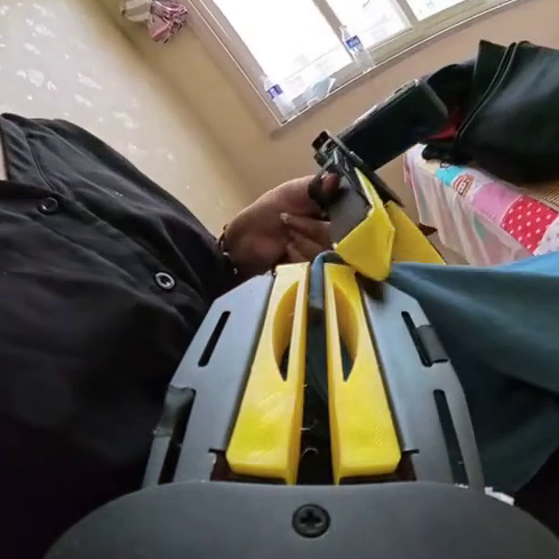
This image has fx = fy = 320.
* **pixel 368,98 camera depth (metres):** 1.6
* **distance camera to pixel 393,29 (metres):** 1.5
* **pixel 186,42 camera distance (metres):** 1.5
